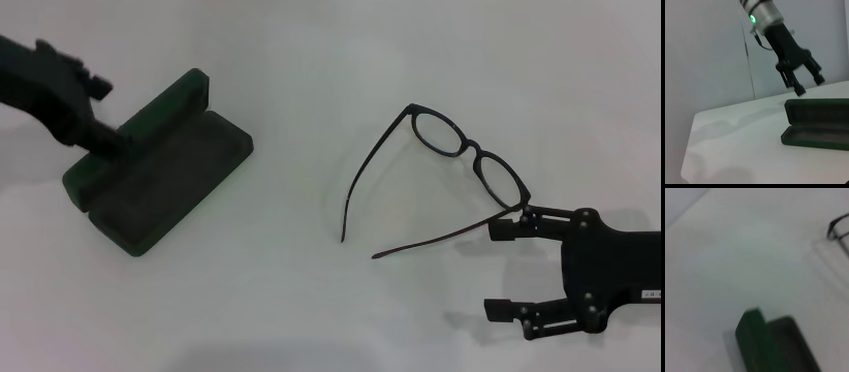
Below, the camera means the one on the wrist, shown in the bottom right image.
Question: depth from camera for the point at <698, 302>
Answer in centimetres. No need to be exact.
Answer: Around 33 centimetres.

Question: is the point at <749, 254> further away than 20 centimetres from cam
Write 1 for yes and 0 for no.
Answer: 1

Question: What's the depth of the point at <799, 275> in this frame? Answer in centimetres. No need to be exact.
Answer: That's 36 centimetres.

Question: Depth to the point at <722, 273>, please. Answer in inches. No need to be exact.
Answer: Roughly 14 inches from the viewpoint.

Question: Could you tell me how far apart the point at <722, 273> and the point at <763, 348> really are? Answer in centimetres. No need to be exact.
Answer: I'd say 16 centimetres.

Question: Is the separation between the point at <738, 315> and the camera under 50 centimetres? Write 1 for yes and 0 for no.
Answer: 1

